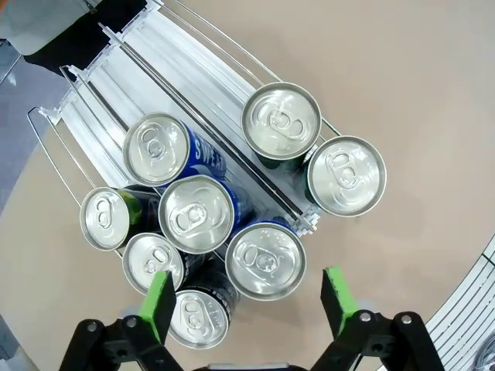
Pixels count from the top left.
Q: Suppose the blue Pocari Sweat can near column 164, row 152 and the green can near column 281, row 119 swapped positions. From the camera's view, which side of the blue Pocari Sweat can near column 164, row 152 would the green can near column 281, row 119 sit on, right or left?
A: left
Q: If the blue Pocari Sweat can near column 164, row 152 were pushed straight toward the green can near column 281, row 119, which way would it move from the camera's view, right or left?
A: right
